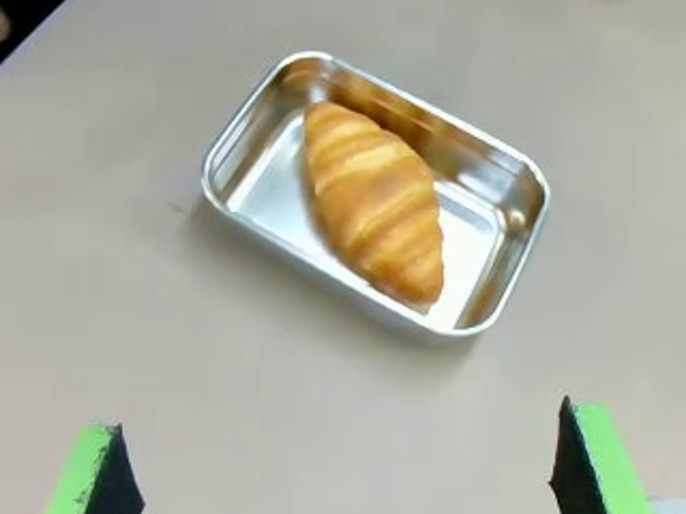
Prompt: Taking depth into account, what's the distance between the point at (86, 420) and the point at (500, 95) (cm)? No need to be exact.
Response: roughly 35 cm

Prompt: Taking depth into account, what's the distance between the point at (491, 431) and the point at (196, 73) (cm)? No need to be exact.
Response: roughly 30 cm

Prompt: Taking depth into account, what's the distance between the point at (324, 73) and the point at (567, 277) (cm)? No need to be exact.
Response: roughly 20 cm

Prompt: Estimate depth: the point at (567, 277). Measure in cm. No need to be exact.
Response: roughly 49 cm

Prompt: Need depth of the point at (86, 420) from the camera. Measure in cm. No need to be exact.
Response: roughly 42 cm

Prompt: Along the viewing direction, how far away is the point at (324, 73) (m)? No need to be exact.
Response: roughly 0.48 m

